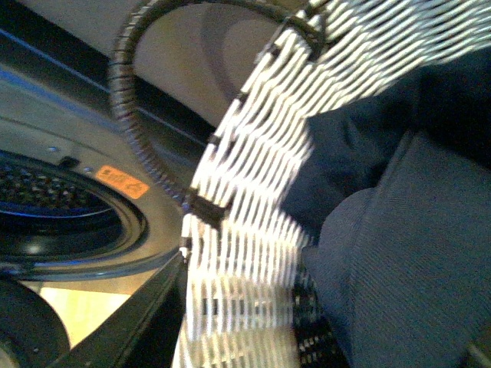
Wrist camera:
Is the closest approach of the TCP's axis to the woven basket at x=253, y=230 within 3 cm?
no
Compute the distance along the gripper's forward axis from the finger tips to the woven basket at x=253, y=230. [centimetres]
10.8 cm
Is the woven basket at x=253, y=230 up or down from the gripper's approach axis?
down
